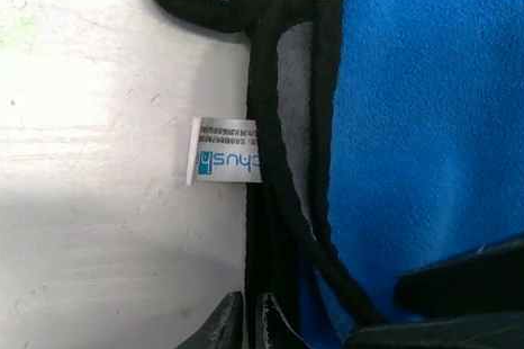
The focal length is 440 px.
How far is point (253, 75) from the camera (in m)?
0.14
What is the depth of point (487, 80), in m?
0.17
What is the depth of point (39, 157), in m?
0.12
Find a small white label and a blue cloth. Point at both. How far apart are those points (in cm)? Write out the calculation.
Small white label: at (224, 144), depth: about 14.3 cm
Blue cloth: at (449, 95), depth: about 16.2 cm
Gap across the image: about 8.4 cm
Depth gap = 16.2 - 14.3 = 1.9 cm
Total distance = sqrt(gap across the image^2 + depth gap^2) = sqrt(8.4^2 + 1.9^2) = 8.6 cm
